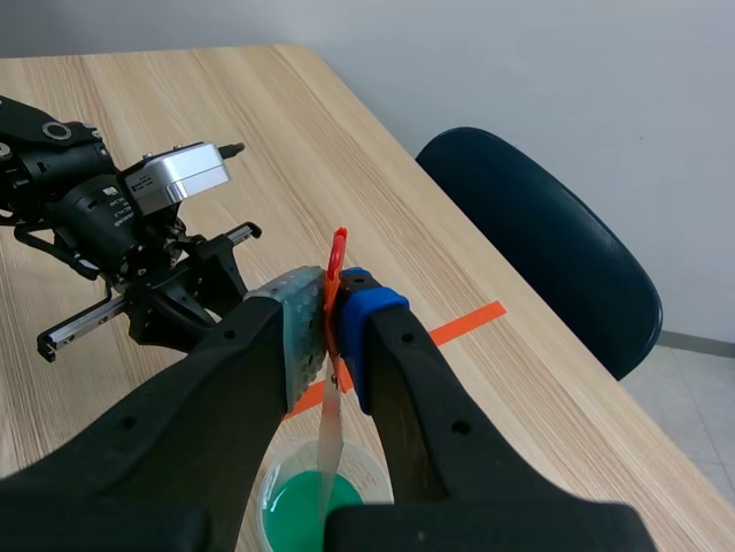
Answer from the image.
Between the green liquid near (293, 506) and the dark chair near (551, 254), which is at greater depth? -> The dark chair
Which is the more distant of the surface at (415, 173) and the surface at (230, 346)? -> The surface at (415, 173)
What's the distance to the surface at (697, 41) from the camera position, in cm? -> Approximately 81.6 centimeters
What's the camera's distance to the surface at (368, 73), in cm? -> Approximately 89.7 centimeters
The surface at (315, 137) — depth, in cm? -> Approximately 69.0 centimeters
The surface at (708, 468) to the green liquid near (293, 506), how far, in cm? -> Approximately 146.9 centimeters
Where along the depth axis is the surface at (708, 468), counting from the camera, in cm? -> Approximately 130.6 centimeters
